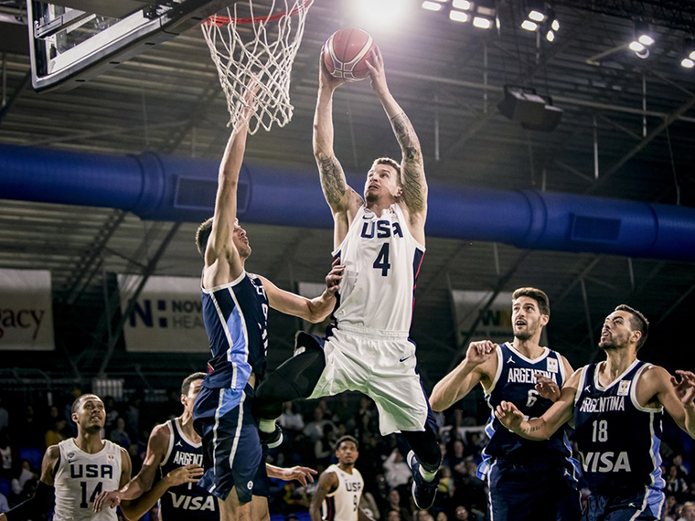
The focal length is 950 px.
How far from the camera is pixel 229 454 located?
5687 mm

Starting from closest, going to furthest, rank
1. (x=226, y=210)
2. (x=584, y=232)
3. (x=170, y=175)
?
(x=226, y=210), (x=170, y=175), (x=584, y=232)

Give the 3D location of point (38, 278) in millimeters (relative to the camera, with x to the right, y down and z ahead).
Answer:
(-5916, 342, 18107)

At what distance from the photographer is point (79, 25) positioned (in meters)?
6.81

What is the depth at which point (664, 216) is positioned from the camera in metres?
17.3

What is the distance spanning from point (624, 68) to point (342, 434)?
29.4 feet

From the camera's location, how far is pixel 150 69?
1600 centimetres

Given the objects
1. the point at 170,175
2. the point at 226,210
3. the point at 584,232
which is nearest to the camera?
the point at 226,210

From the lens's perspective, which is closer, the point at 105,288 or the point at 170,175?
the point at 170,175

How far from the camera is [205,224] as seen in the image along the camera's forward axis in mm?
6592

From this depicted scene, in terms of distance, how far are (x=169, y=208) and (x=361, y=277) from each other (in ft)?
28.2

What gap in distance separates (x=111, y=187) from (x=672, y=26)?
32.3 ft

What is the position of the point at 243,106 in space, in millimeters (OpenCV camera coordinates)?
(-715, -1062, 6519)

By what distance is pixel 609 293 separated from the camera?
23303mm

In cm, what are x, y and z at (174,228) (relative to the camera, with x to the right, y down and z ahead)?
(-313, -57, 1709)

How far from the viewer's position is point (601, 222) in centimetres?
1681

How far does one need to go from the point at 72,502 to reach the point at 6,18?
7067 millimetres

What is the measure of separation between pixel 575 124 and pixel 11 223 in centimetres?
1135

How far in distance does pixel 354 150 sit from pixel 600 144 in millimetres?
5998

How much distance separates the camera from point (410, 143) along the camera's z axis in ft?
21.1

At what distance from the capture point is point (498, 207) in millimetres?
16218

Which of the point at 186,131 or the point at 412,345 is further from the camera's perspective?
the point at 186,131
